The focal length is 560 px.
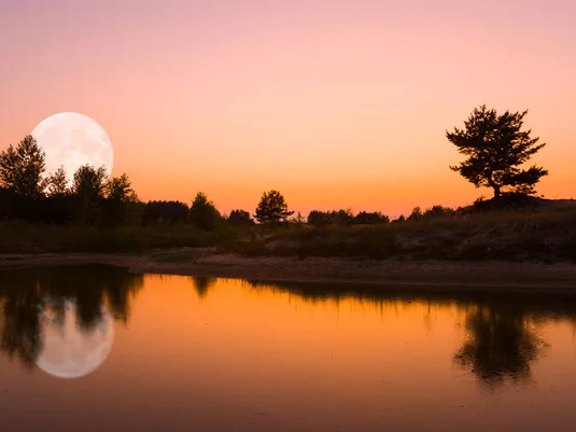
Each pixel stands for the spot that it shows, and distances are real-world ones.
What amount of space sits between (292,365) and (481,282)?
22537 mm

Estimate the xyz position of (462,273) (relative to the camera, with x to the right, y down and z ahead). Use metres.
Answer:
(11.09, 3.63, 35.98)

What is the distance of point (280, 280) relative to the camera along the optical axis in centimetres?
3821

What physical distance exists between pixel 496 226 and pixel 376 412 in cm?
3352

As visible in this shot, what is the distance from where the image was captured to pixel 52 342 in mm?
18187

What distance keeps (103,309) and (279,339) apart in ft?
34.0

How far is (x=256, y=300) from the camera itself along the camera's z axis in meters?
28.9

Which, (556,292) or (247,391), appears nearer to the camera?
(247,391)

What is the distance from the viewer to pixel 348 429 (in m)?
10.2

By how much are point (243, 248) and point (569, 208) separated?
92.1 ft

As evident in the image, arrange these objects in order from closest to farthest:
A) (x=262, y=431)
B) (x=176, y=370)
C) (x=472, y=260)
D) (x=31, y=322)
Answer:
(x=262, y=431) → (x=176, y=370) → (x=31, y=322) → (x=472, y=260)

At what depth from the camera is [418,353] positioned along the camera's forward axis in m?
16.6

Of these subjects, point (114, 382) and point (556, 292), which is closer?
point (114, 382)

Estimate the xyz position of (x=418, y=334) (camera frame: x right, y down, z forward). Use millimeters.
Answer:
(4473, 4070, 19416)

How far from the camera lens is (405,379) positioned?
1379cm

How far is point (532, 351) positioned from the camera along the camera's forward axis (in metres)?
16.5

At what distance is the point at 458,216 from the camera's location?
50.2 m

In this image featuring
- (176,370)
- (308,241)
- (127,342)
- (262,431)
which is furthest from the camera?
(308,241)

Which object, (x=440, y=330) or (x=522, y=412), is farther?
(x=440, y=330)

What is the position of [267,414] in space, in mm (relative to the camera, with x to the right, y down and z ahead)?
(-401, 3873, 11011)

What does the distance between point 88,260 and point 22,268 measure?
1268cm

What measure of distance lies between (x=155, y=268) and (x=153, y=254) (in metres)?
17.1

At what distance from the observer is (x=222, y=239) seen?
76144 mm
